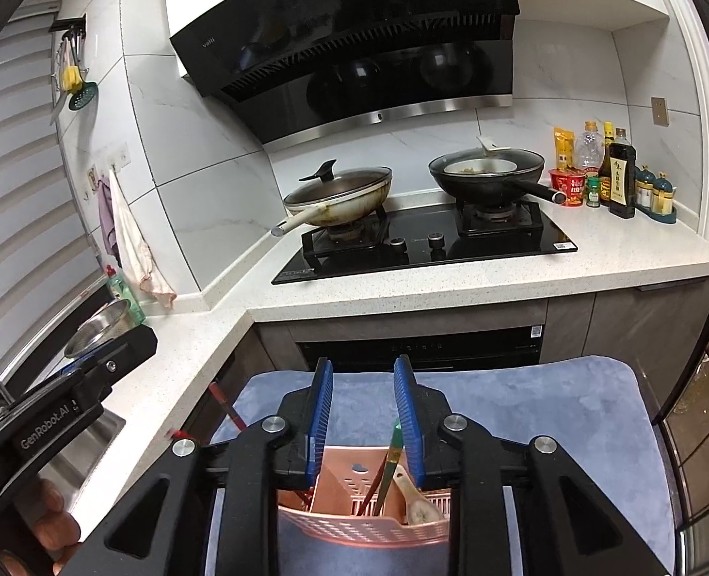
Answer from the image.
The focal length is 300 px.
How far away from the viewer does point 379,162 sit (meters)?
Maybe 1.006 meters.
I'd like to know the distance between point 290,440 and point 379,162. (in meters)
My estimate is 1.057 meters.
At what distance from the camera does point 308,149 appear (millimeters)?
I'd estimate 1034 millimeters.
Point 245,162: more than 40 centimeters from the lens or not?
yes
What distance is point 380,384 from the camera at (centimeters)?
Somewhere near 46.4 centimeters.
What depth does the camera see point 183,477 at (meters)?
Estimated at 0.054 meters.
